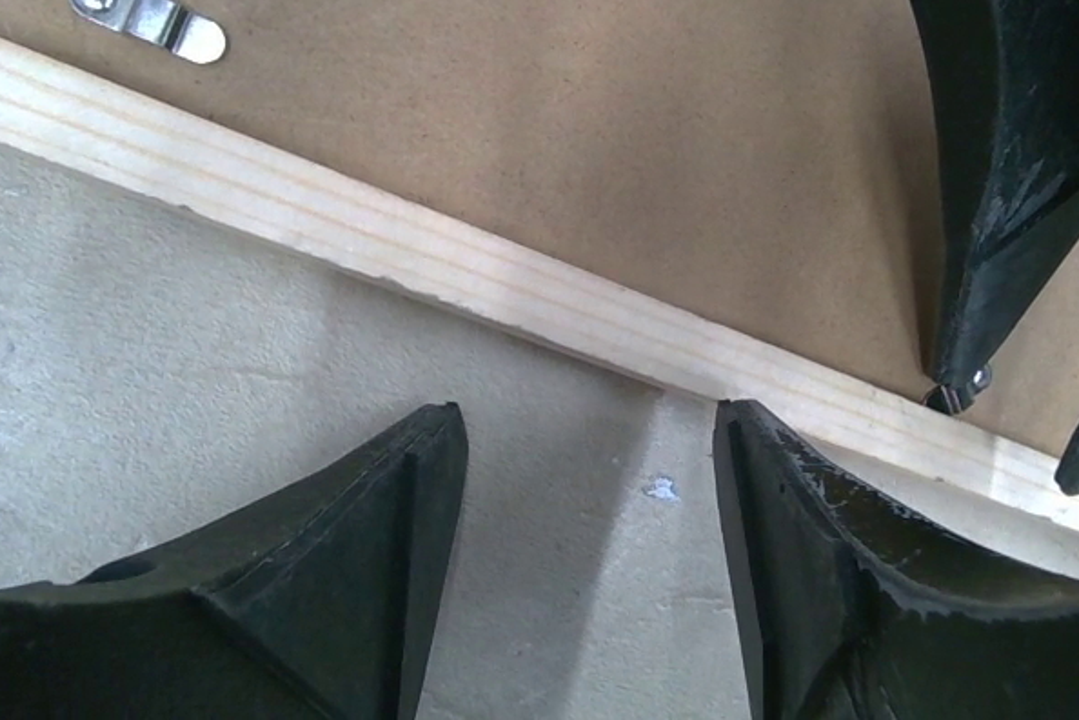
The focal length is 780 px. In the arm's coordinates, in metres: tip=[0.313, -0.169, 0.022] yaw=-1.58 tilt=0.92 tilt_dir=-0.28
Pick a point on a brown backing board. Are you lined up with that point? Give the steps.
Brown backing board: pixel (584, 42)
Where the gripper would land, going straight down: (570, 415)
Gap right in the picture ≈ 0.001 m
Gap up in the picture ≈ 0.078 m
Picture right, in the arm's axes = (cos(yaw), sin(yaw)) = (cos(-1.58), sin(-1.58)) = (-0.009, -1.000)
Picture up, in the arm's axes = (-sin(yaw), cos(yaw)) = (1.000, -0.009)
Move = gap right × picture right + gap up × picture up = 0.001 × (-0.009, -1.000) + 0.078 × (1.000, -0.009) = (0.078, -0.002) m
New position = tip + move = (0.313, -0.169) + (0.078, -0.002) = (0.391, -0.171) m
Distance to move = √(0.078² + (-0.002)²) = 0.078 m
Lined up (within 0.02 m)? 0.078 ≥ 0.02, so no
